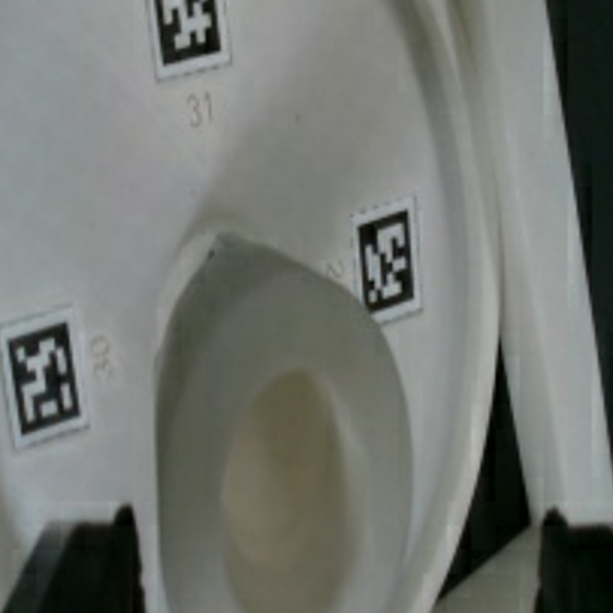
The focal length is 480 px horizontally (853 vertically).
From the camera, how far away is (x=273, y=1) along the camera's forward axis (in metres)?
0.16

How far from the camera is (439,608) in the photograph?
0.20 meters

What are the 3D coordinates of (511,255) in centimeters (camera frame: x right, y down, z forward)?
(7.4, -1.0, 17.1)

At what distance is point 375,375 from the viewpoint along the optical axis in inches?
3.08

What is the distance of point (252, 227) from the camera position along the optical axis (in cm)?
17.1

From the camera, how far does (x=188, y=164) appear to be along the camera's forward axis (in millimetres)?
165

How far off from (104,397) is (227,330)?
0.12 m

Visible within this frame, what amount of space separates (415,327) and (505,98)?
5.6 centimetres

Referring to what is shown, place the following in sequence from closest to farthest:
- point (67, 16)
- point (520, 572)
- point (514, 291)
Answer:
point (67, 16) → point (514, 291) → point (520, 572)

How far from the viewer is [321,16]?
6.57 inches

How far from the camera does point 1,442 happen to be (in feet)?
0.54

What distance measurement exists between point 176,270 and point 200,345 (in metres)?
0.10

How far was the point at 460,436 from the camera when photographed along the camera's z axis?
186 mm

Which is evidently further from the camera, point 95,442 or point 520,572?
point 520,572

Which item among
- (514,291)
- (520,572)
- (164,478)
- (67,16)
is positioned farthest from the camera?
(520,572)

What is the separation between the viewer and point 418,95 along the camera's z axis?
174mm

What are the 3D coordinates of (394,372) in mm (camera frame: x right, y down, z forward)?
(14, 6, 79)

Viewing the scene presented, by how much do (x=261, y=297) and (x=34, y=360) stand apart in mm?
126

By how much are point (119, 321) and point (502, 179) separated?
0.446 ft

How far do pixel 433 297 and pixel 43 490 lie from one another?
0.15 meters

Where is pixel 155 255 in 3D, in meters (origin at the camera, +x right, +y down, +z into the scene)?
(-0.053, -0.010, 0.167)

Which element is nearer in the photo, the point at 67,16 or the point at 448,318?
the point at 67,16

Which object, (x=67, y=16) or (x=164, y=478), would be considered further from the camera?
(x=67, y=16)
